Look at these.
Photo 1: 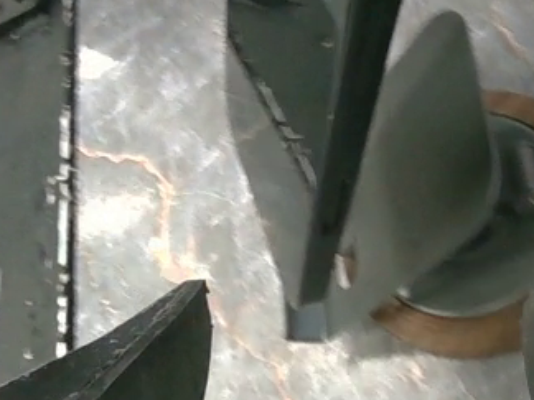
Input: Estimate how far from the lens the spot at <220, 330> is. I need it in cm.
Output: ~27.3 cm
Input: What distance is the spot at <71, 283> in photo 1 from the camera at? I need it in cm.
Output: ~32.1 cm
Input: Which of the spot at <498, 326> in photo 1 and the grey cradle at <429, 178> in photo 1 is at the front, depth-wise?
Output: The grey cradle at <429, 178> in photo 1
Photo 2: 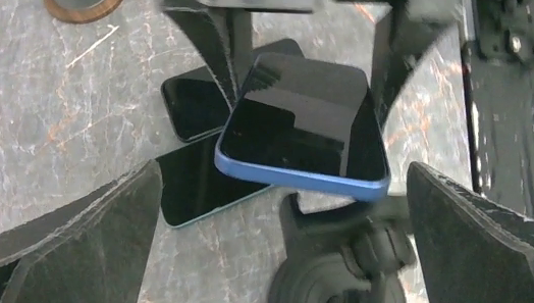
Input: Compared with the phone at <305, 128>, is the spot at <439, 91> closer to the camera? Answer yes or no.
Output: No
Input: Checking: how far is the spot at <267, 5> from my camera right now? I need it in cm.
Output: ~12.8 cm
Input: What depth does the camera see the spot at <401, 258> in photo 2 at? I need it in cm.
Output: ~18.6 cm
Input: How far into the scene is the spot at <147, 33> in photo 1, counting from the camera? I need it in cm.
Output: ~35.6 cm
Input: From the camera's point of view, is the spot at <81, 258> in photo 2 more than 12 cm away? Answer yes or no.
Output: No
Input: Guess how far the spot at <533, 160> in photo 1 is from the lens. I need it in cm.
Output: ~21.6 cm
